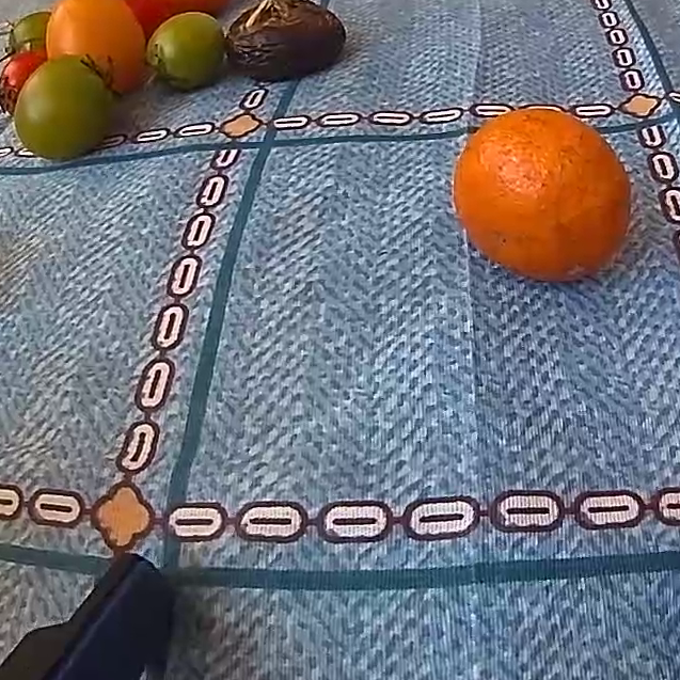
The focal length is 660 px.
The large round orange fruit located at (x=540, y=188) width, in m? 0.037 metres.
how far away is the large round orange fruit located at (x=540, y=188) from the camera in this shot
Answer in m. 0.125 metres.
